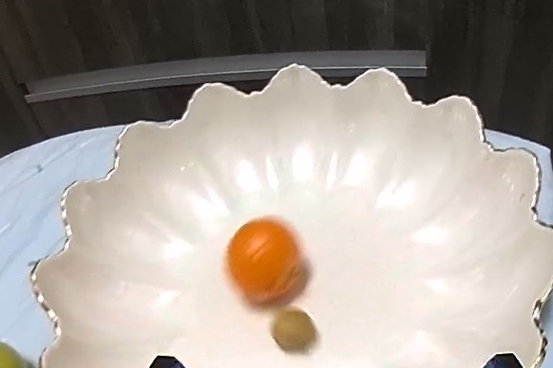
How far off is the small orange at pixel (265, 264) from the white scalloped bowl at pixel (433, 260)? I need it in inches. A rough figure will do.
4 inches

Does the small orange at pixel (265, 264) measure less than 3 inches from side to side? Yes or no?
Yes

